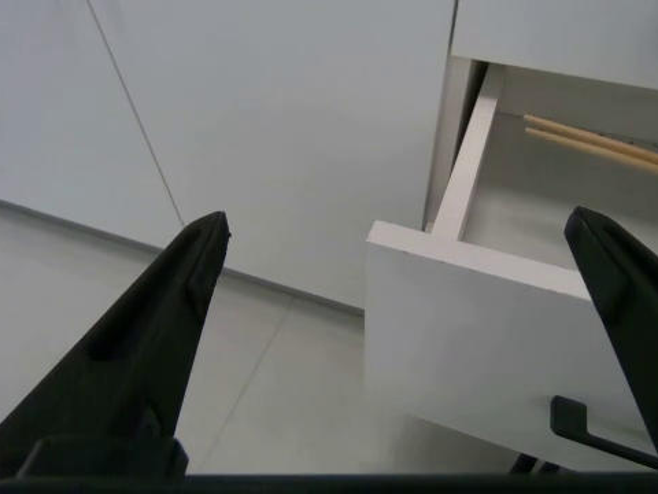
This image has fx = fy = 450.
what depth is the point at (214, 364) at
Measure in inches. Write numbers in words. twenty-nine inches
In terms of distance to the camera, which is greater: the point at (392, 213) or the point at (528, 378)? the point at (392, 213)
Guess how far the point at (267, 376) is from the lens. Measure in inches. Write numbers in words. twenty-eight inches
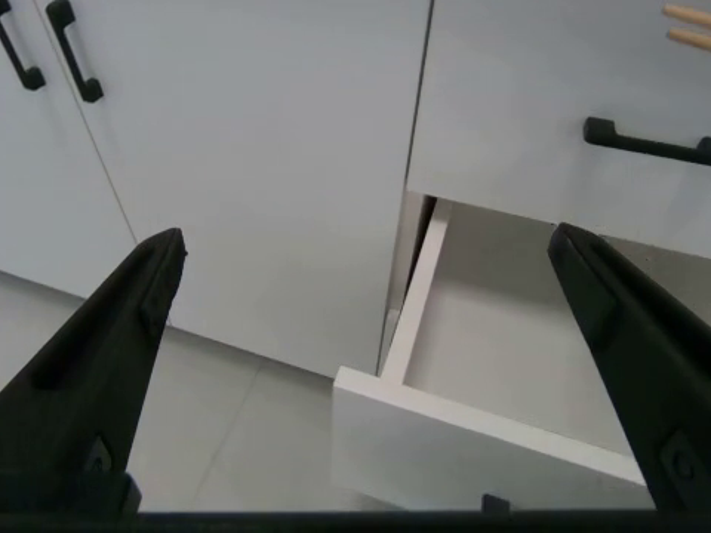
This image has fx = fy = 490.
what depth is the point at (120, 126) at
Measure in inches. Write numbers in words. twenty-one inches
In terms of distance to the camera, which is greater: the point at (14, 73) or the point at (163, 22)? the point at (14, 73)
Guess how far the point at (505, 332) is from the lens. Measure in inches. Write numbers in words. twenty-two inches
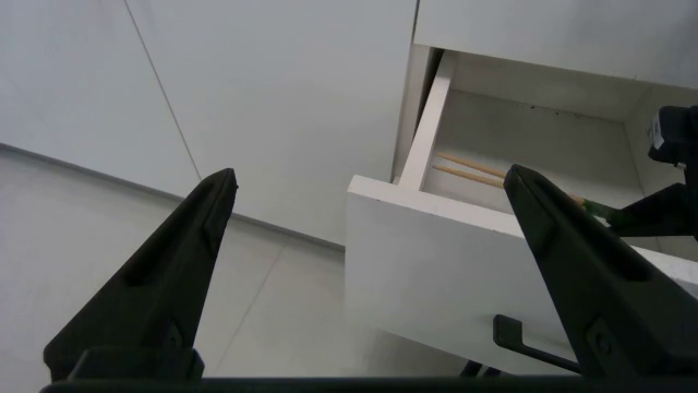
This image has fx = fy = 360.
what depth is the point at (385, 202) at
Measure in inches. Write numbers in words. nine inches
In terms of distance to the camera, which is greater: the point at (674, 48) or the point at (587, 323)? the point at (674, 48)
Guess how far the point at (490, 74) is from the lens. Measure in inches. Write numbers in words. twenty-three inches
